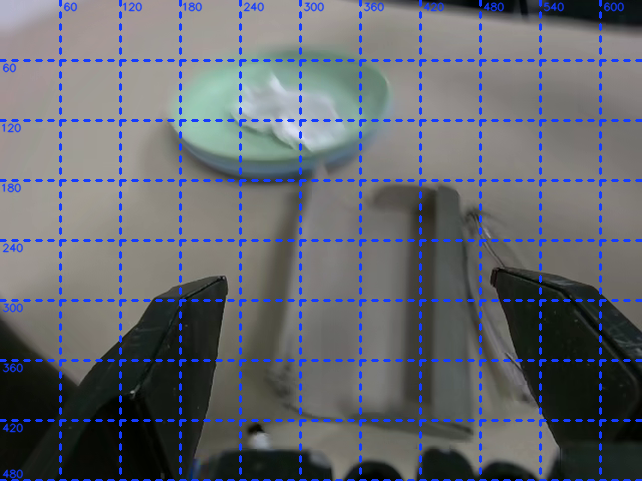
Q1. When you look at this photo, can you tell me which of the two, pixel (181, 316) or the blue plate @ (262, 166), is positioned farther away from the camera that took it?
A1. blue plate @ (262, 166)

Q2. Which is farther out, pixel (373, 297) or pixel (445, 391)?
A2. pixel (373, 297)

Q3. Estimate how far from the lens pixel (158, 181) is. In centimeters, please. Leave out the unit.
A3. 31.9

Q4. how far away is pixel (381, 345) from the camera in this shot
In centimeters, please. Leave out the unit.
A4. 20.9

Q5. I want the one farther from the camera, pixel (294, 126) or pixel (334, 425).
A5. pixel (294, 126)

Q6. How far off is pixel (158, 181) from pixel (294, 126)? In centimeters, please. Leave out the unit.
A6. 11.9

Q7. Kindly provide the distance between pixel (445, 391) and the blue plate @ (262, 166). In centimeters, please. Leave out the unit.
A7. 19.9

